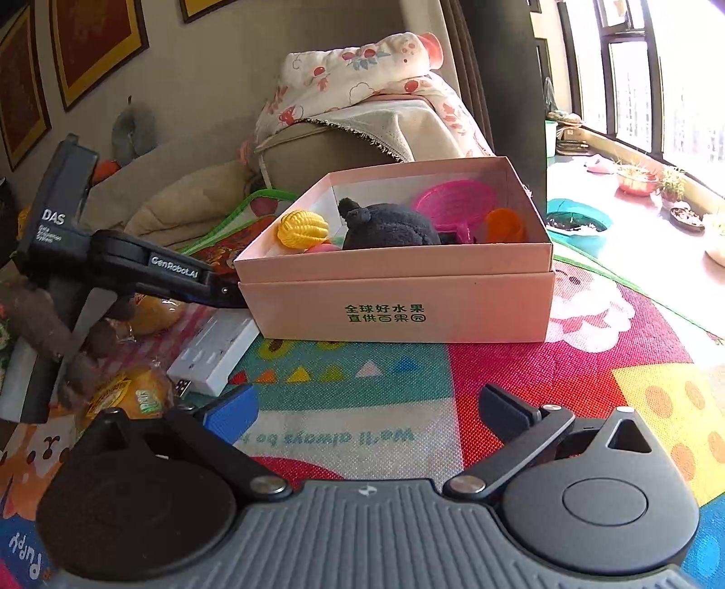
estimated depth of the surface at 337,307 (centimeters) = 20.7
estimated depth of the surface at 160,118 (centimeters) = 107.4
estimated depth of the surface at 112,140 (centimeters) = 108.3
estimated depth of the surface at 283,325 (centimeters) = 23.0
estimated depth of the surface at 598,160 (centimeters) = 198.6
estimated depth of the surface at 218,418 (centimeters) = 9.2
